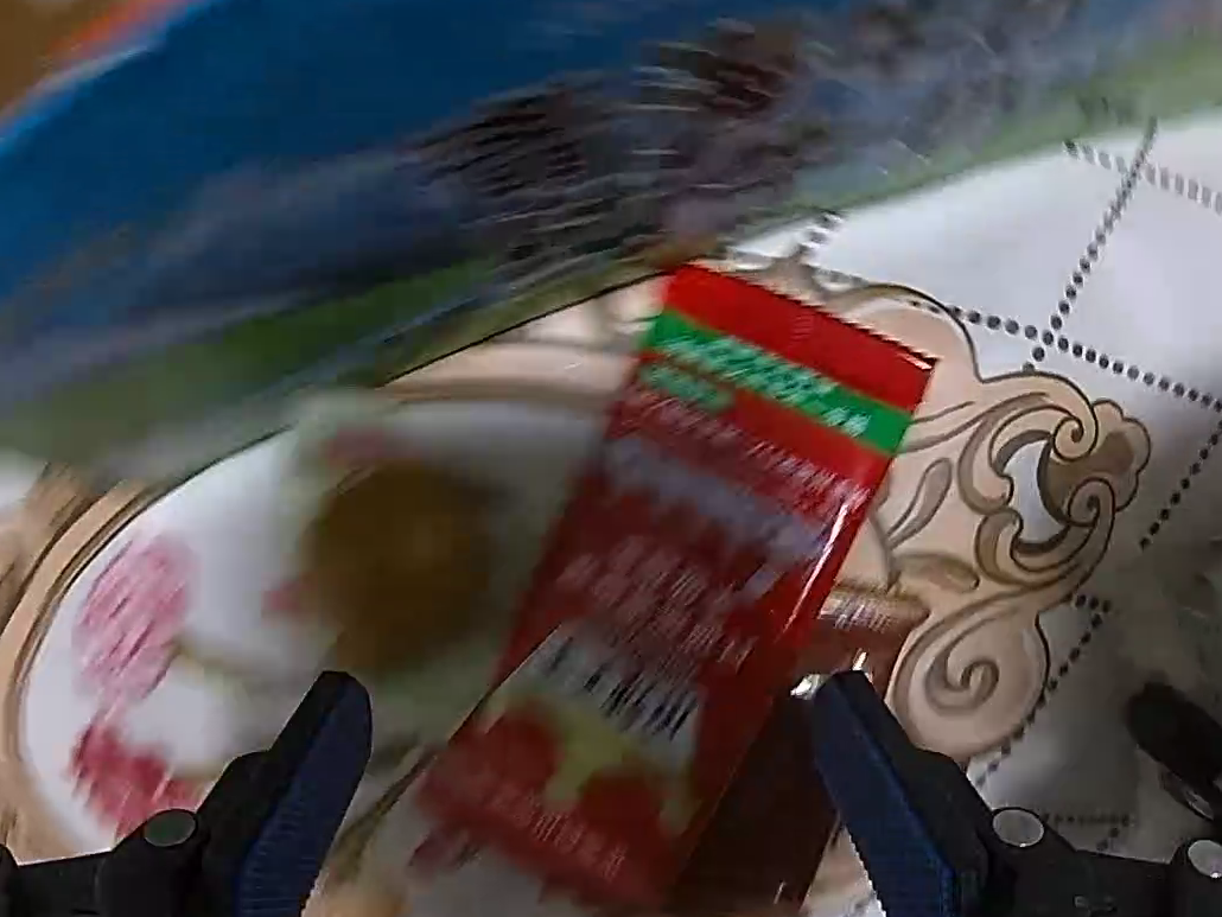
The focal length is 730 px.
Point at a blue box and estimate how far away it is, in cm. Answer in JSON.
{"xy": [585, 37], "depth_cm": 6.5}
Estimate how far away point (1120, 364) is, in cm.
13.5
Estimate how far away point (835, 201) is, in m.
0.14
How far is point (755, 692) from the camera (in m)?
0.14
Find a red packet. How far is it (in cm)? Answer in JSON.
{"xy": [692, 594], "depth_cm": 14.1}
